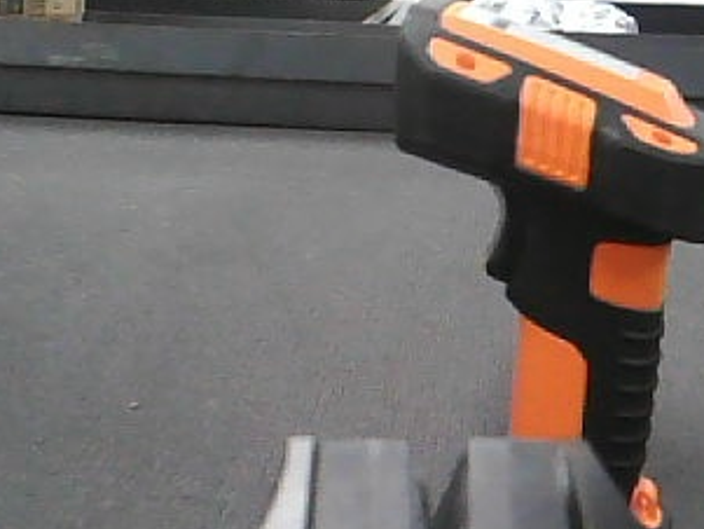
What's the camera depth reading for the spot at pixel (417, 94)? Round it. Answer: approximately 12in
i need the depth for the spot at pixel (550, 307)
Round it. Answer: approximately 14in
Estimate depth: the spot at pixel (511, 172). Round it. Answer: approximately 12in
What distance is the spot at pixel (162, 113) from the camera at? Round it. Answer: approximately 38in
What's the length of the vector from the spot at pixel (176, 162) to the spot at pixel (550, 307)? Round it. Answer: approximately 22in
Please give distance of the spot at pixel (185, 204) from the spot at pixel (417, 94). Round it. Answer: approximately 19in
Checking: how far is the spot at pixel (185, 204) from my camera right now? Round it. Answer: approximately 30in
How far are the spot at pixel (162, 113) and the spot at pixel (511, 172) from each other? Round it. Answer: approximately 27in
